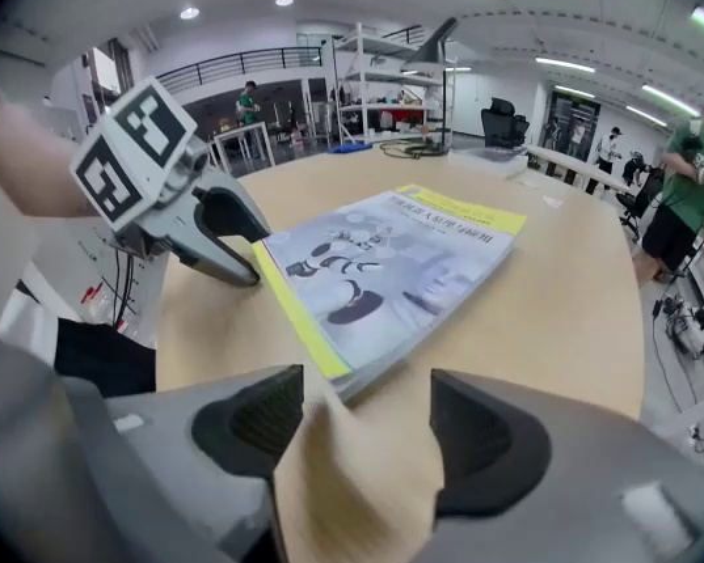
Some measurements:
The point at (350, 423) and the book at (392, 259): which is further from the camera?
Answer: the book at (392, 259)
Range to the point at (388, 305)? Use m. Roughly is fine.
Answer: Somewhere near 0.14 m.
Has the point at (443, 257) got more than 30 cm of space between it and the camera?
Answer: No
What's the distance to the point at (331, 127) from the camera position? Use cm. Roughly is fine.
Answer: About 463 cm from the camera.
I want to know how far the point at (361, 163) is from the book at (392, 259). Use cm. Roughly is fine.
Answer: Approximately 51 cm.
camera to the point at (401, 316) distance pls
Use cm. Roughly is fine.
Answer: It's 13 cm away.
